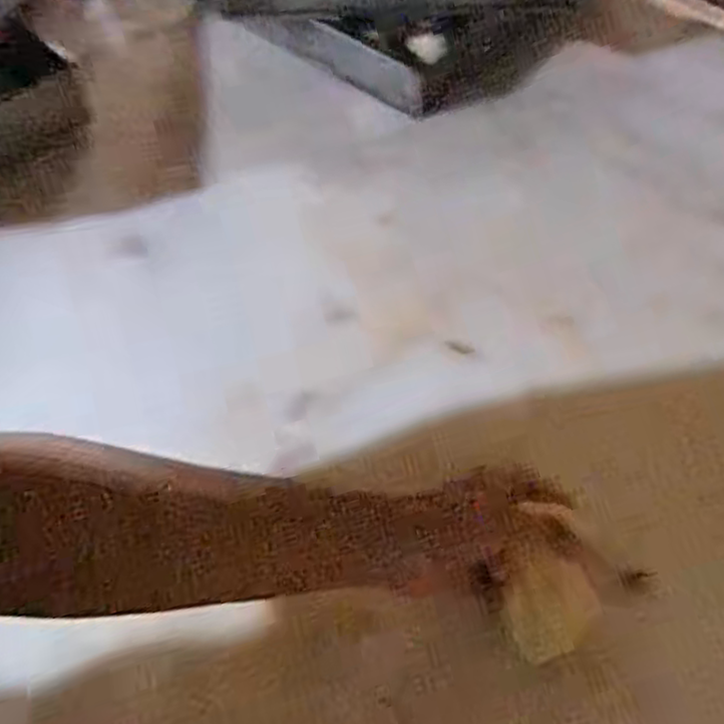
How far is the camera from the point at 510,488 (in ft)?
1.479

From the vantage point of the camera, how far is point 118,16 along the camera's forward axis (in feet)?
3.140

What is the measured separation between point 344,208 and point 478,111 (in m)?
0.207

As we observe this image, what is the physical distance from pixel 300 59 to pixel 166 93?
0.587ft

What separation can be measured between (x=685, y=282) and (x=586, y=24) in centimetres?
36.3

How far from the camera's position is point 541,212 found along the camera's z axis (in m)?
0.676

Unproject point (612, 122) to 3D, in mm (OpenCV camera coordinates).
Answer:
(279, -266, 719)

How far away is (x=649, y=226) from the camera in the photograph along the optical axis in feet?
2.208

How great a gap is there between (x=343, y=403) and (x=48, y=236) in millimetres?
329

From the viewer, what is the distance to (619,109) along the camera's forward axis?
0.722m

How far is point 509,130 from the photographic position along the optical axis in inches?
28.14

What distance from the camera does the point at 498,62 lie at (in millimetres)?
818

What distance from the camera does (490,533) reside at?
0.447 metres

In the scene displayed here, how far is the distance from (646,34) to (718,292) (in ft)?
1.302

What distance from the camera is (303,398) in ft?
1.949

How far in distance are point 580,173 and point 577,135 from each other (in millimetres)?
52

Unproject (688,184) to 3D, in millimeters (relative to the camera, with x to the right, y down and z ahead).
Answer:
(345, -188, 683)

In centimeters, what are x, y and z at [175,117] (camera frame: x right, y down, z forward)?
(-23.4, -32.0, 89.5)
